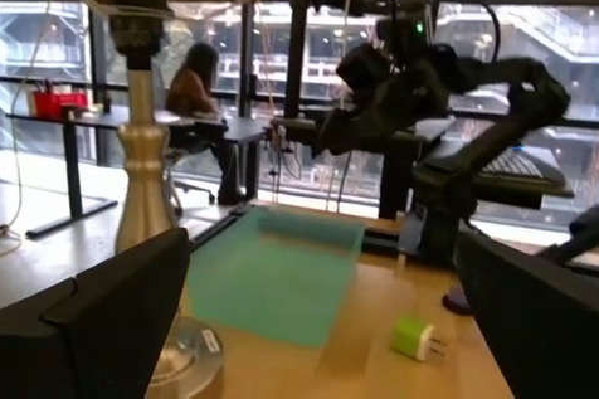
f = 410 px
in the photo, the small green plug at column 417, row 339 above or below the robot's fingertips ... Below.
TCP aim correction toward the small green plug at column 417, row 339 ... Right 0.13 m, down 0.26 m.
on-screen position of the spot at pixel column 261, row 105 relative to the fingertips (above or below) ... Above.
